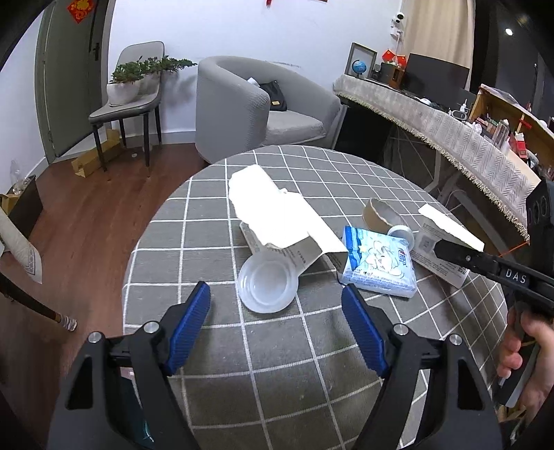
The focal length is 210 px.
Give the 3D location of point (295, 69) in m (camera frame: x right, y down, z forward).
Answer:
(0.146, -1.153, 1.207)

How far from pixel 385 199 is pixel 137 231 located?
3.003 feet

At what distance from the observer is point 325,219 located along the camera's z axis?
0.706 ft

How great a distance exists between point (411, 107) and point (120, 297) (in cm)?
151.0

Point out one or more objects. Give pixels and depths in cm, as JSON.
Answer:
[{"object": "tabletop", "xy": [312, 363], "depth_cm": 11.3}, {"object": "cup", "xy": [268, 286], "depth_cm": 13.3}]

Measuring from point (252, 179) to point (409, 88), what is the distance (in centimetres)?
178.2

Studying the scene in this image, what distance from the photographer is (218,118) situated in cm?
83.7

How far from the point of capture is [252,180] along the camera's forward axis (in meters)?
0.135

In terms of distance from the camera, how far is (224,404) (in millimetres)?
87

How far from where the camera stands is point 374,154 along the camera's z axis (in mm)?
1563

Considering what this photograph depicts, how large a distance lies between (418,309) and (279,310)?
12.9 cm

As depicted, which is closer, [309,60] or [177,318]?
[177,318]

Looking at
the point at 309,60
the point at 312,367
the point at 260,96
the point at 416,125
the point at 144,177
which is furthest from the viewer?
the point at 309,60

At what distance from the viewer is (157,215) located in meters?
0.177

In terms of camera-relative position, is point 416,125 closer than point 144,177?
Yes

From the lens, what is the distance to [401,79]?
1141mm

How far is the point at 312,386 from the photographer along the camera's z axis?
10.2 centimetres

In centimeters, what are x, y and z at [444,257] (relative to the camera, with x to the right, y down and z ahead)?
(15.9, 2.6, 15.2)
